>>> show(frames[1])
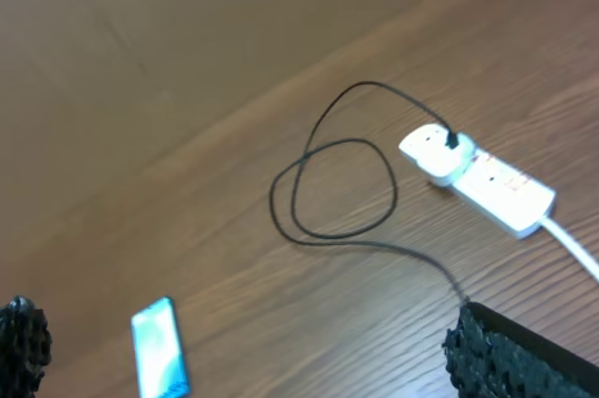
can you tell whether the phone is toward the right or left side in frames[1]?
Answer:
left
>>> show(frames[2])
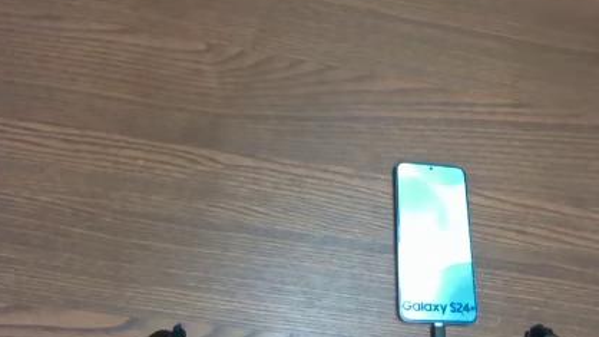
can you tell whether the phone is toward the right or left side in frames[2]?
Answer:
right
